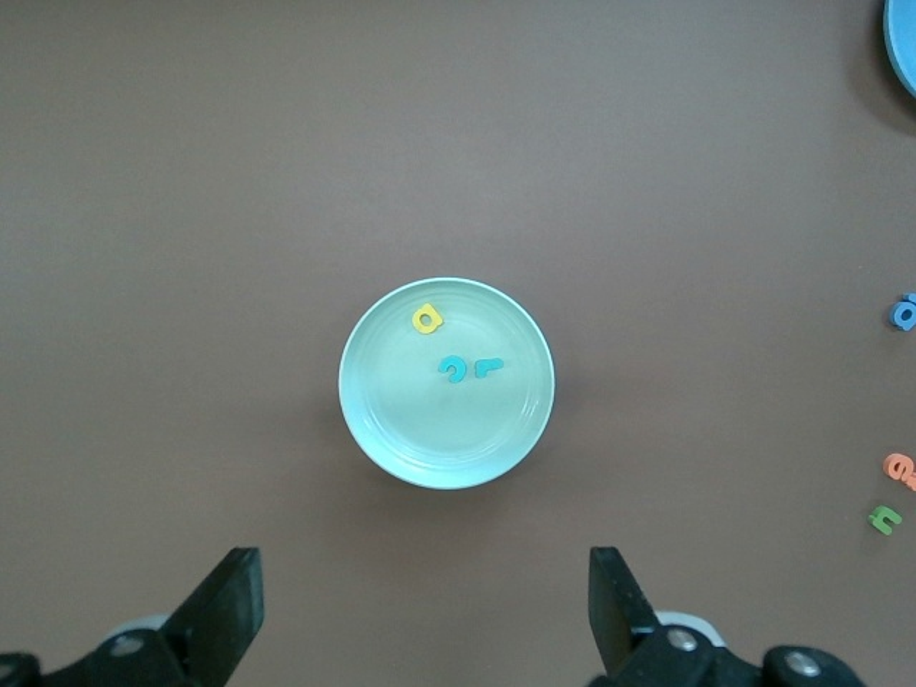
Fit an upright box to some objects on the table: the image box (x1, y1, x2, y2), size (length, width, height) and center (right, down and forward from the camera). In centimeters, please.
blue plate: [339, 278, 554, 489], [19.2, 19.1, 2.2], [-1.0, 3.8, 52.2] cm

